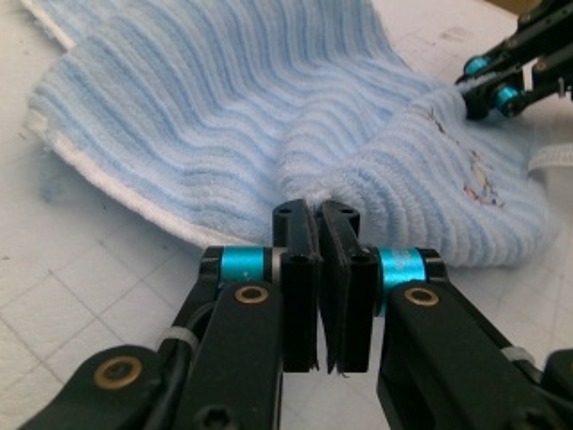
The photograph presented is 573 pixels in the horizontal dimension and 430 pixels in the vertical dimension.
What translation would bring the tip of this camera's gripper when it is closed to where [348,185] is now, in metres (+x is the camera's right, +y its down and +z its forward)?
(0.016, -0.017, 0.031)

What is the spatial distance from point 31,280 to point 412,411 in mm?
126

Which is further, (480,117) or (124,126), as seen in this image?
(480,117)

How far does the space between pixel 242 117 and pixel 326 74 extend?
0.071 meters

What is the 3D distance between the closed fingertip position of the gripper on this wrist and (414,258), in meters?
0.037

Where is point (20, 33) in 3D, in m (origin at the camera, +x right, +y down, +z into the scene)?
(-0.156, -0.106, 0.219)

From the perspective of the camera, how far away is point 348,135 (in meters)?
0.199

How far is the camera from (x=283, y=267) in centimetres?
7.9

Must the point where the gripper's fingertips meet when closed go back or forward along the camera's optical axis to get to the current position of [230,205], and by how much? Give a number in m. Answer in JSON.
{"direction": "forward", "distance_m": 0.039}

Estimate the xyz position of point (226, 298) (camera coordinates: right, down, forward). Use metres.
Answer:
(-0.011, 0.015, 0.069)

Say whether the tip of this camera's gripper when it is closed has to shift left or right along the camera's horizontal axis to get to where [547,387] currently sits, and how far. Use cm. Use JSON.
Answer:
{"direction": "right", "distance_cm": 3.1}

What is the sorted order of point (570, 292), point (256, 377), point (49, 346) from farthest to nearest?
point (570, 292) > point (49, 346) > point (256, 377)

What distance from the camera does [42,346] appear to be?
0.117m

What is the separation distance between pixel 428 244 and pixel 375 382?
2.45 inches

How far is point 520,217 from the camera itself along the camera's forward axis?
0.195 m

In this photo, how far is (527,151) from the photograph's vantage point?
26.5 centimetres

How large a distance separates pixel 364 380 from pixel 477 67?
233 millimetres

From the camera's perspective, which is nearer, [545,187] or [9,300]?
[9,300]

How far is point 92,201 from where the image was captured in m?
0.156

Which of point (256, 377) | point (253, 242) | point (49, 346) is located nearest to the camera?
point (256, 377)

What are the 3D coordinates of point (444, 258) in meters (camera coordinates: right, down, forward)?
(0.069, 0.019, 0.172)

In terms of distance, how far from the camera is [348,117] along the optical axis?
209 mm

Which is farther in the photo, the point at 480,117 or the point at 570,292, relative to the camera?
the point at 480,117

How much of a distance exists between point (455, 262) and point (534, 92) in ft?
0.480

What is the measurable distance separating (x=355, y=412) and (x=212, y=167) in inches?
4.30

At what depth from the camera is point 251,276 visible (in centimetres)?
8.3

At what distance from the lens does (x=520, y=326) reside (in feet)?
0.558
